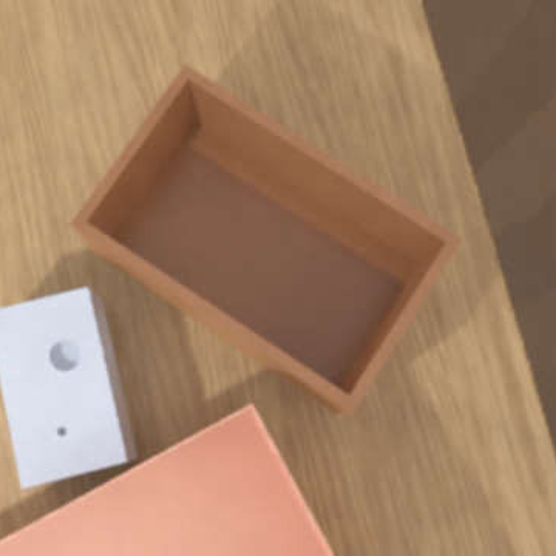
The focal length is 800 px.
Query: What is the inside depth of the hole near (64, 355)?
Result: Around 0.008 meters.
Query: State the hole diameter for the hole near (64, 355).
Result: Around 0.019 meters.
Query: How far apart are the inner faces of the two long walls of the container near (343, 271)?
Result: Around 0.105 meters.
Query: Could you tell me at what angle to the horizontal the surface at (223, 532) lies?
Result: Around 0 degrees.
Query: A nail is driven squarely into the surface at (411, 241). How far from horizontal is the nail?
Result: Around 0 degrees.
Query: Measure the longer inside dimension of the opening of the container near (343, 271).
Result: Around 0.180 meters.
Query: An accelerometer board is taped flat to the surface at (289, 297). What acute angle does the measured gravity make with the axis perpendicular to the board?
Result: Around 0 degrees.
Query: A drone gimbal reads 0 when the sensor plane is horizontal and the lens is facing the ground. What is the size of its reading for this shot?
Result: Around 11 degrees.
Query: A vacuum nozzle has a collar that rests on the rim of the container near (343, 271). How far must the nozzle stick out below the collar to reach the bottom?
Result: Around 0.067 meters.
